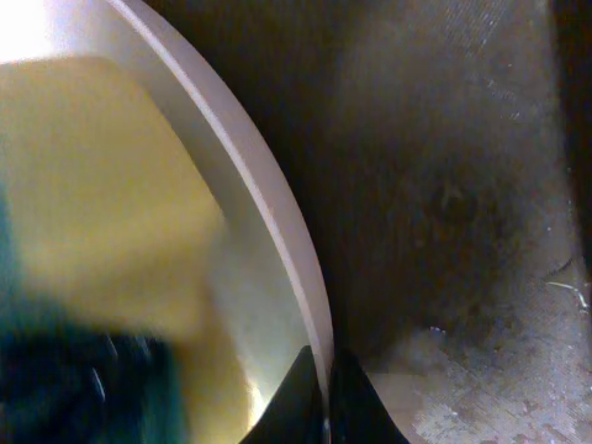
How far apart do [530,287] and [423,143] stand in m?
0.033

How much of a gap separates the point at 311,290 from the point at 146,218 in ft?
0.159

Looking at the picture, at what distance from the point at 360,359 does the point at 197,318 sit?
45 millimetres

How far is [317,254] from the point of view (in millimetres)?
94

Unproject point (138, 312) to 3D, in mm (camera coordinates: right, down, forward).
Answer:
(-44, 25, 116)

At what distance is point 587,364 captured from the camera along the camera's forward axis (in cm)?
6.9

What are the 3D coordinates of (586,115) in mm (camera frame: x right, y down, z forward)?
(44, -16, 57)

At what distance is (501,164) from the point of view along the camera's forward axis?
0.066 meters

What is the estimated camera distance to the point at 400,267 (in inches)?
3.29

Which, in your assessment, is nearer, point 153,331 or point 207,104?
point 207,104

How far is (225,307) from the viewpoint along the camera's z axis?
107 mm

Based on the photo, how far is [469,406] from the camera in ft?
0.283

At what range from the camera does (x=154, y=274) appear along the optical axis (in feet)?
0.360

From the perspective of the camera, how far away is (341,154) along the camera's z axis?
0.082 metres

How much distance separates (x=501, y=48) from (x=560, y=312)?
47 millimetres

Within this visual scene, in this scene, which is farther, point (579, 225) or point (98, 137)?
point (98, 137)

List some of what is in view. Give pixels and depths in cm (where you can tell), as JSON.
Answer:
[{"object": "sponge", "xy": [82, 211]}, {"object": "tray floor", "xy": [465, 211], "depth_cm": 7.2}]

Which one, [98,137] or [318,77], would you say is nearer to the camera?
[318,77]
